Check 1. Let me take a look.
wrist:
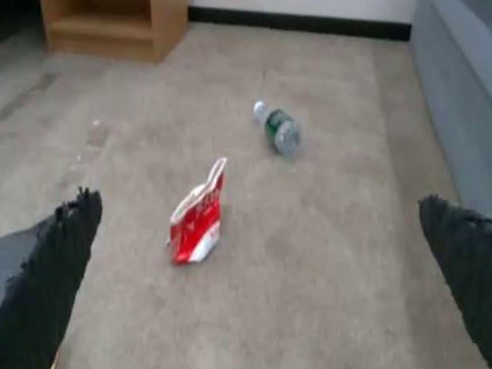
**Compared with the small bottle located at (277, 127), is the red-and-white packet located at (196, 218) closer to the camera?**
Yes

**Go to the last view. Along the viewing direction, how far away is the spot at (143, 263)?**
64.4 cm

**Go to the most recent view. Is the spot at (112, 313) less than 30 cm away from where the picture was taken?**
No

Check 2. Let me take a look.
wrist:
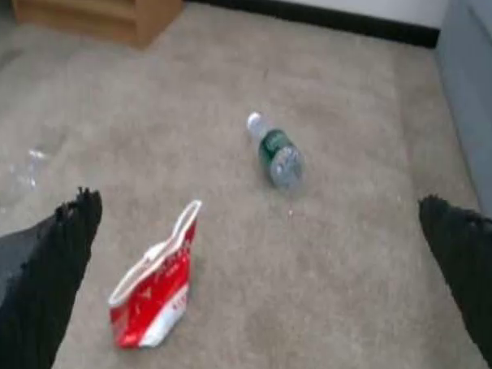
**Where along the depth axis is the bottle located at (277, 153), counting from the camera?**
67.7 cm

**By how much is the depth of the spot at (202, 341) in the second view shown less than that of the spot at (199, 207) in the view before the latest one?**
16.2 cm

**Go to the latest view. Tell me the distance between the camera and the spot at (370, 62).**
116.1 cm

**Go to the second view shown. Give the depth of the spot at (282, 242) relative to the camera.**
61.6 cm

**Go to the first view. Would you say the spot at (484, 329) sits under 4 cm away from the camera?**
No

